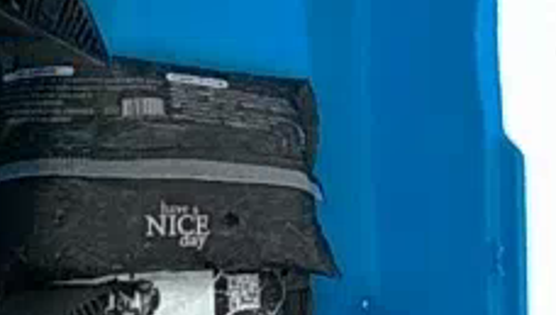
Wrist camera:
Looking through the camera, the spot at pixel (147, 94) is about nineteen centimetres away.
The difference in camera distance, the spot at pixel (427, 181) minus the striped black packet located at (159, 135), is six centimetres.
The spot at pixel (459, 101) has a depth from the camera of twenty-four centimetres.
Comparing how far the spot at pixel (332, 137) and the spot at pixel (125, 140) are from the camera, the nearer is the spot at pixel (125, 140).
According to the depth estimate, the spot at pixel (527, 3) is thirty-five centimetres from the camera.
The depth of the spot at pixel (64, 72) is eighteen centimetres.
